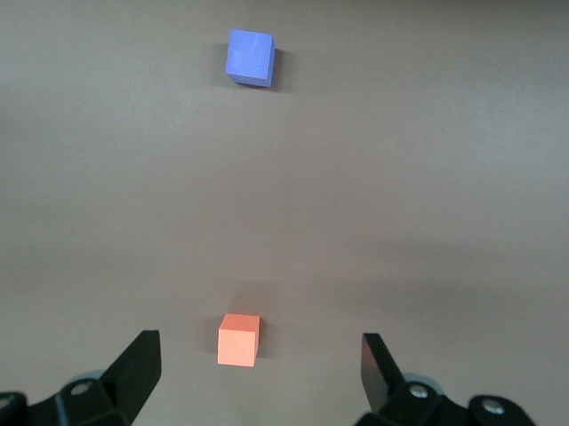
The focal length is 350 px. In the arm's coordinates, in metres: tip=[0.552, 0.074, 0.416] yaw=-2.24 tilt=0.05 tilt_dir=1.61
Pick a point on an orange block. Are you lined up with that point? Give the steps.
Orange block: at (238, 339)
Going straight down, the gripper lands at: (288, 212)
Gap right in the image ≈ -0.080 m
Gap up in the image ≈ -0.200 m
Image right, in the arm's axes = (cos(yaw), sin(yaw)) = (cos(-2.24), sin(-2.24)) = (-0.620, -0.784)
Image up, in the arm's axes = (-sin(yaw), cos(yaw)) = (0.784, -0.620)
Move = gap right * image right + gap up * image up = -0.080 * (-0.620, -0.784) + (-0.200) * (0.784, -0.620) = (-0.107, 0.187) m
Target = tip + move = (0.552, 0.074) + (-0.107, 0.187) = (0.445, 0.261) m
Length of the move = sqrt((-0.107)^2 + 0.187^2) = 0.215 m
Lined up (within 0.02 m)? 0.215 >= 0.02, so no
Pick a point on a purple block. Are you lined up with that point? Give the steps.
Purple block: at (250, 58)
Going straight down, the gripper lands at: (288, 212)
Gap right in the image ≈ -0.050 m
Gap up in the image ≈ 0.229 m
Image right, in the arm's axes = (cos(yaw), sin(yaw)) = (cos(-2.24), sin(-2.24)) = (-0.620, -0.784)
Image up, in the arm's axes = (-sin(yaw), cos(yaw)) = (0.784, -0.620)
Move = gap right * image right + gap up * image up = -0.050 * (-0.620, -0.784) + 0.229 * (0.784, -0.620) = (0.211, -0.103) m
Target = tip + move = (0.552, 0.074) + (0.211, -0.103) = (0.763, -0.029) m
Length of the move = sqrt(0.211^2 + (-0.103)^2) = 0.235 m
Lined up (within 0.02 m)? 0.235 >= 0.02, so no
